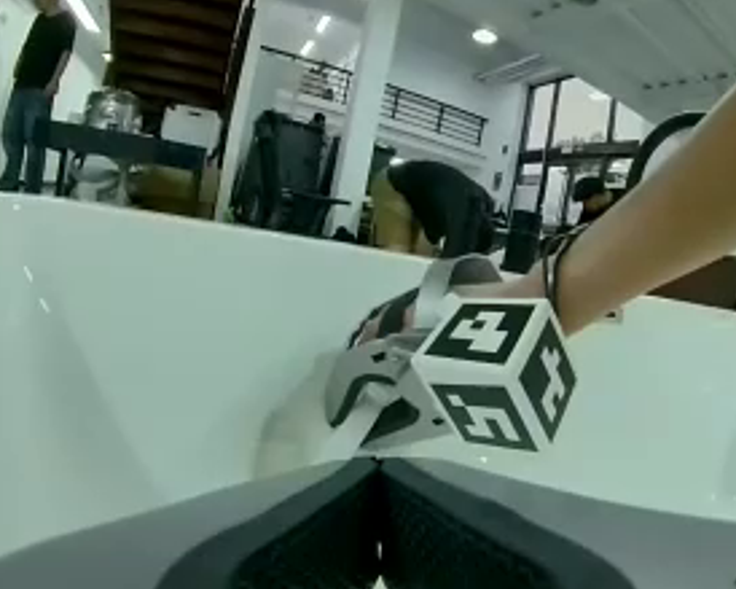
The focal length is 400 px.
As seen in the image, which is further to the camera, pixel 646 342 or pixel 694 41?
pixel 694 41

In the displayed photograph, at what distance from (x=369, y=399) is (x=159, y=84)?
14.934 feet

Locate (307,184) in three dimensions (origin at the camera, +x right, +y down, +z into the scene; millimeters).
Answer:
(-474, -859, 3055)

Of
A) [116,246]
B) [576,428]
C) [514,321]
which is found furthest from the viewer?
[576,428]

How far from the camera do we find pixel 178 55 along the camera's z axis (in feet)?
10.887

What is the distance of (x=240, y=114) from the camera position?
2690 millimetres

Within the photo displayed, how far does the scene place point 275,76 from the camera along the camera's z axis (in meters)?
3.747

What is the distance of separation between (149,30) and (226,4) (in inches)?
30.84

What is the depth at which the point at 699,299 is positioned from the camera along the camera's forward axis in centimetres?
123.2

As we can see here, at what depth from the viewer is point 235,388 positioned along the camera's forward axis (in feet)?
1.201

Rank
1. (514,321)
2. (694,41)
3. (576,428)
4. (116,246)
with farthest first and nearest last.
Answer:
1. (694,41)
2. (576,428)
3. (116,246)
4. (514,321)

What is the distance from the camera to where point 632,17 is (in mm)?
2498

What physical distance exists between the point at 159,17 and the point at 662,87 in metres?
5.262

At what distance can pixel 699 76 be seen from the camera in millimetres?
3091

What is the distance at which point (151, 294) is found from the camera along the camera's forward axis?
0.321 m

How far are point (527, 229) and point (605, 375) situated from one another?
0.904 feet

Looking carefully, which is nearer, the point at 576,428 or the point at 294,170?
the point at 576,428

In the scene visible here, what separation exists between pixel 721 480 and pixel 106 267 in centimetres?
125.1

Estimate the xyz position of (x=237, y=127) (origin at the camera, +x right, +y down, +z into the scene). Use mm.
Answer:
(-948, -1198, 2700)

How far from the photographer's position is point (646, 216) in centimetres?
21.3

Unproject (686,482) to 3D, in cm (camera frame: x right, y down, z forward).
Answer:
(68.5, 42.2, 71.2)

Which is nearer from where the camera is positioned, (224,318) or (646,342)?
(224,318)

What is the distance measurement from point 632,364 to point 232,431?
0.609 meters
